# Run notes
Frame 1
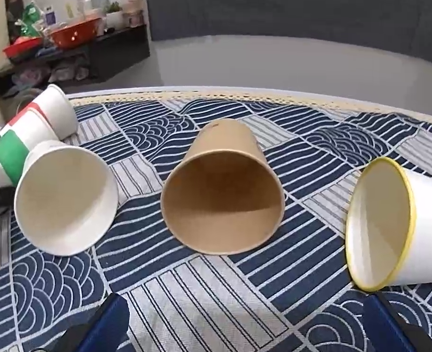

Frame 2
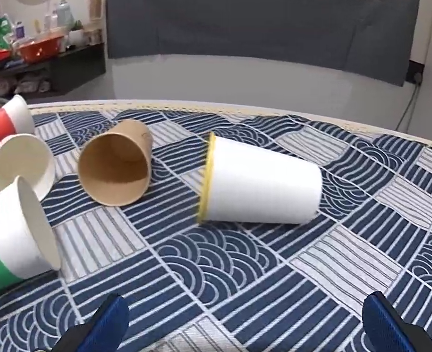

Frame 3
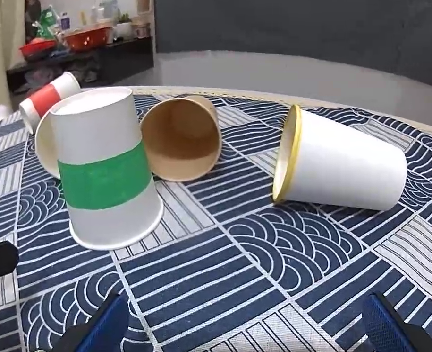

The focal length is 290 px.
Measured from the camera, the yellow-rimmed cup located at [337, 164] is 176 mm away.
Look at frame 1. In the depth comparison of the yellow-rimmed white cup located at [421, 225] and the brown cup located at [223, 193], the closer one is the yellow-rimmed white cup.
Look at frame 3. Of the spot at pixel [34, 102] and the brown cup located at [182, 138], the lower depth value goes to the brown cup located at [182, 138].
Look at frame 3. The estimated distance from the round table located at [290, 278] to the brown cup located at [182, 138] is 184 mm.
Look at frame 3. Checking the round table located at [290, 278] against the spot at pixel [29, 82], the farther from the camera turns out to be the spot at pixel [29, 82].
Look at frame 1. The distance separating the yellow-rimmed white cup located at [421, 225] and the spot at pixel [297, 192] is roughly 123 mm.
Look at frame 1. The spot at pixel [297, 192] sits 222 mm from the camera.
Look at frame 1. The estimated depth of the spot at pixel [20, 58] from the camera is 897 mm.
